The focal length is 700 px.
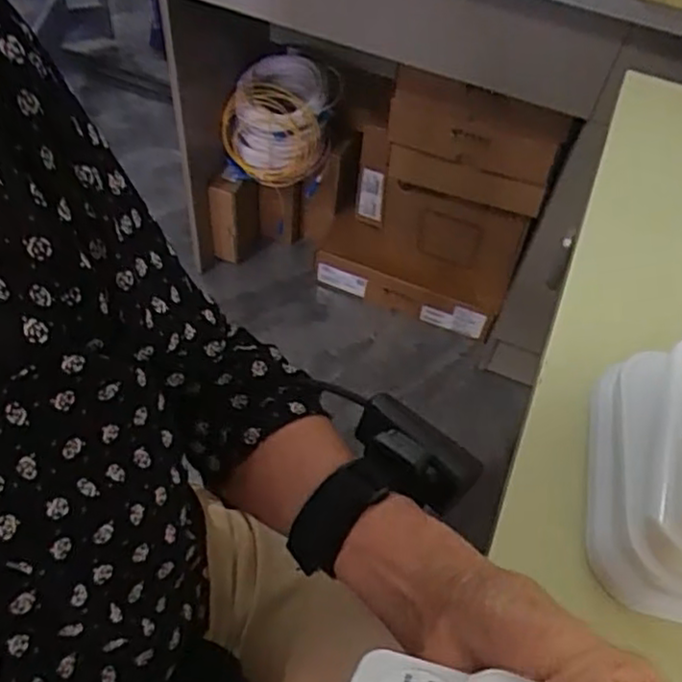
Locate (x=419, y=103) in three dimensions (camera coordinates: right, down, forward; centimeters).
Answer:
(11.8, -35.7, 105.4)

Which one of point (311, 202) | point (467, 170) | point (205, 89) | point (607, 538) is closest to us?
point (607, 538)

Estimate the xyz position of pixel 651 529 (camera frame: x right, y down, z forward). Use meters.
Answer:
(0.146, 0.089, 0.331)

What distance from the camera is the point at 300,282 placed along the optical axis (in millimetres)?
1483

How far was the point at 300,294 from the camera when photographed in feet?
4.832

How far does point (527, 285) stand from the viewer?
3.942ft

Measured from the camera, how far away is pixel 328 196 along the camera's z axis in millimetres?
1467

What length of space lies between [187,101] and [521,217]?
652mm

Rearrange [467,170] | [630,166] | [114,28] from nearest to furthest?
[630,166]
[467,170]
[114,28]

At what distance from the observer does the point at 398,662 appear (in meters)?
0.295

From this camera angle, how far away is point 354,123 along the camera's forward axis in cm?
136.0

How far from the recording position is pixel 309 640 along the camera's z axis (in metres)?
0.560

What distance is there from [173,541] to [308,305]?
3.796ft

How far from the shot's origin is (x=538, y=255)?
115.2 cm

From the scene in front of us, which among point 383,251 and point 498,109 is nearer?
point 498,109

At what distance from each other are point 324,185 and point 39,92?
4.032ft

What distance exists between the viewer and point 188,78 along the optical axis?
4.226 feet

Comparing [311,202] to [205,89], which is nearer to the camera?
[205,89]

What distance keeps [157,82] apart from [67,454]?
1869 millimetres

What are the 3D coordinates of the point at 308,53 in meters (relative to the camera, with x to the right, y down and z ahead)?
(-0.061, -0.547, 1.335)

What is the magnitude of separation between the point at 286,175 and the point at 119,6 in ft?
3.500

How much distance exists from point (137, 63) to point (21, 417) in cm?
198.3
